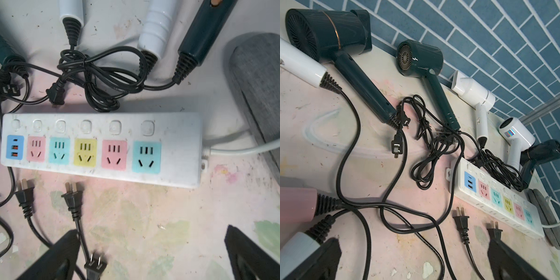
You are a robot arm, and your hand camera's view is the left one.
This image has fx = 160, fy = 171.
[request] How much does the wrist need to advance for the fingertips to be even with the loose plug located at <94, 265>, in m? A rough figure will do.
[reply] 0.07 metres.
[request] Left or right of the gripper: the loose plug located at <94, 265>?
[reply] Left.
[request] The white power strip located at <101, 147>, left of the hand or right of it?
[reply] Left.
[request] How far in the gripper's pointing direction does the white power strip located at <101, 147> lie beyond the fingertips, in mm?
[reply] 114 millimetres.
